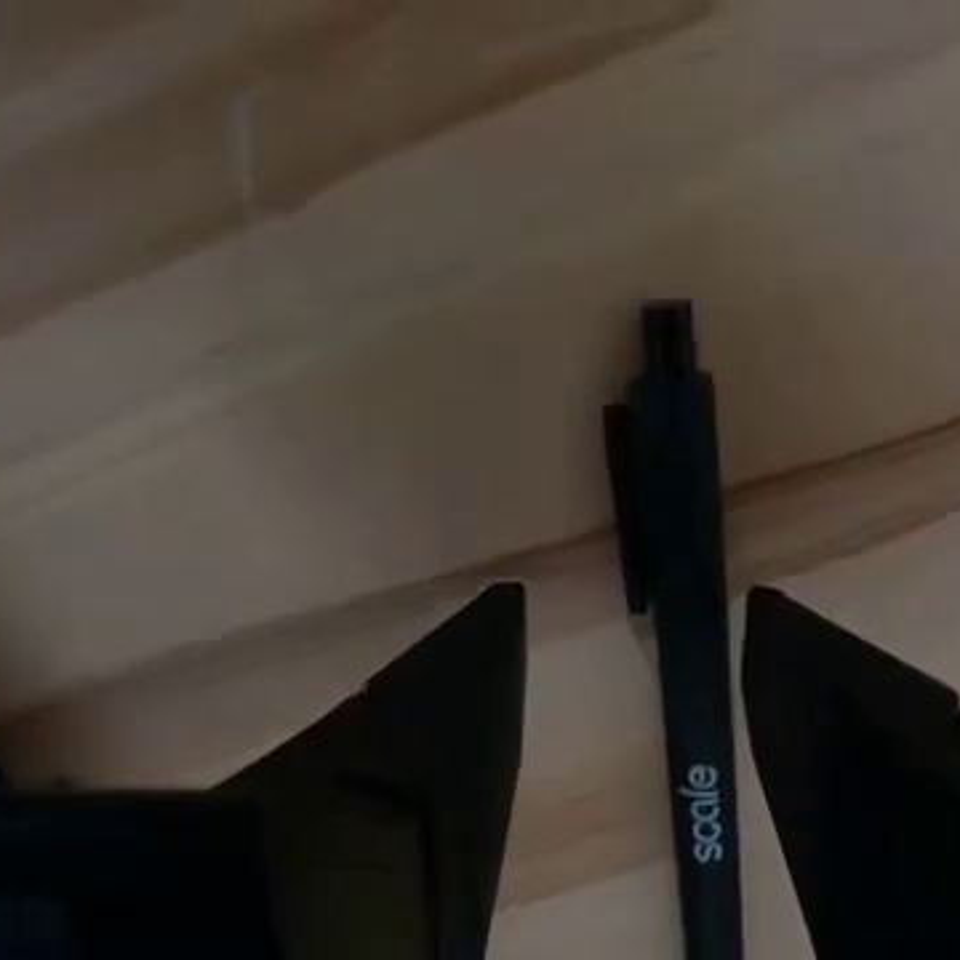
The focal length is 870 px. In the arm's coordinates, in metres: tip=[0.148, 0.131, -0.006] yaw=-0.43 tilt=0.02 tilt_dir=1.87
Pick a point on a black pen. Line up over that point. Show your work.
Black pen: at (681, 614)
Spot straight below the gripper: (644, 612)
Offset right in the image ~ 0.005 m
Offset up in the image ~ 0.000 m
Image right, in the arm's axes = (cos(yaw), sin(yaw)) = (cos(-0.43), sin(-0.43)) = (0.909, -0.417)
Image up, in the arm's axes = (-sin(yaw), cos(yaw)) = (0.417, 0.909)
Move = offset right * image right + offset up * image up = 0.005 * (0.909, -0.417) + 0.000 * (0.417, 0.909) = (0.005, -0.002) m
Goal = tip + move = (0.148, 0.131) + (0.005, -0.002) = (0.153, 0.129) m
Distance to move = sqrt(0.005**2 + (-0.002)**2) = 0.005 m
Lined up before moving (within 0.02 m)? 0.005 < 0.02, so yes
